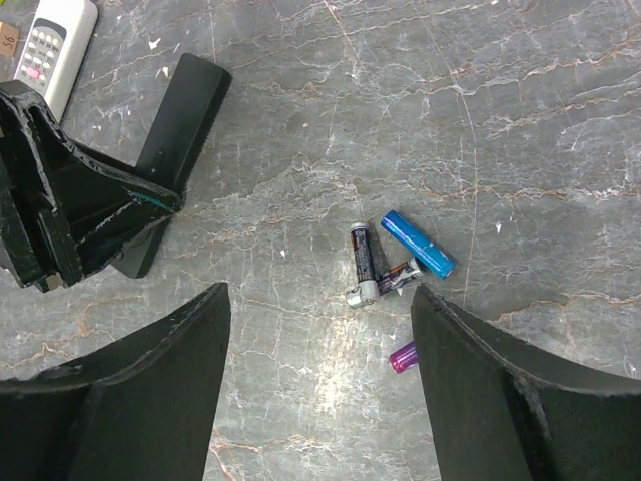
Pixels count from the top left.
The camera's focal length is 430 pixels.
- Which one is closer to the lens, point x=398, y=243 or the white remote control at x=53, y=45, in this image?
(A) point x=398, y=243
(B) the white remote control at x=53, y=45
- A
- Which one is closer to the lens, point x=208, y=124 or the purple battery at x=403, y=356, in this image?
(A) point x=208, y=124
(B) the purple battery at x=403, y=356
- B
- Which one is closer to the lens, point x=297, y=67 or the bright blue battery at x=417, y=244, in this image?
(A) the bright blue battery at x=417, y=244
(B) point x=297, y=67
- A
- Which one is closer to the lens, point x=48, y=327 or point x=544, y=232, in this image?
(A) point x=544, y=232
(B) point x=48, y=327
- A
